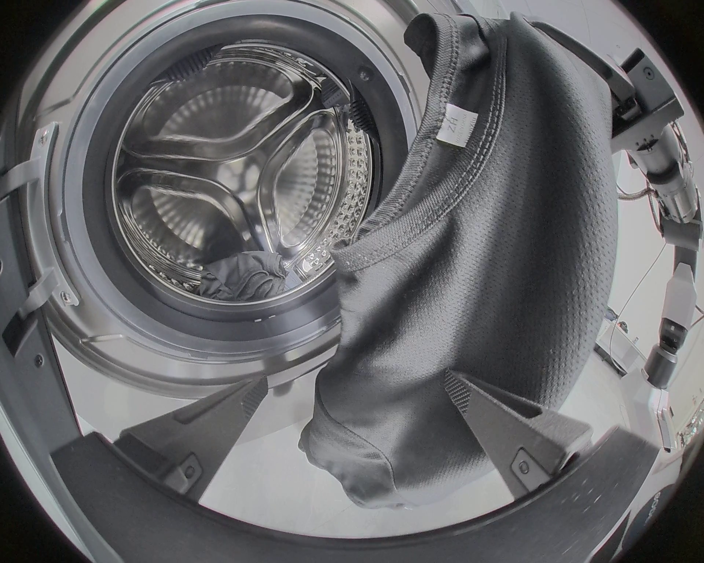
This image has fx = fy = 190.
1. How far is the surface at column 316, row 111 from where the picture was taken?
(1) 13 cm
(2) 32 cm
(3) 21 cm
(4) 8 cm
2
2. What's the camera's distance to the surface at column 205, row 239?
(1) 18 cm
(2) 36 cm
2
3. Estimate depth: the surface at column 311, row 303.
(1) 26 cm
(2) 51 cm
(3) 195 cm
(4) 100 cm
1
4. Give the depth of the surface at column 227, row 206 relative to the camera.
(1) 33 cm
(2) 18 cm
1
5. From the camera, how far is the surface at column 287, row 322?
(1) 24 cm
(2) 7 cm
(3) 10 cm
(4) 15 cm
1
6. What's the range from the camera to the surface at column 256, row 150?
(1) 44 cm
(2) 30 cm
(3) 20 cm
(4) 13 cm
2
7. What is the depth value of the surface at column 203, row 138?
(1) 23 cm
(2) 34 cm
1
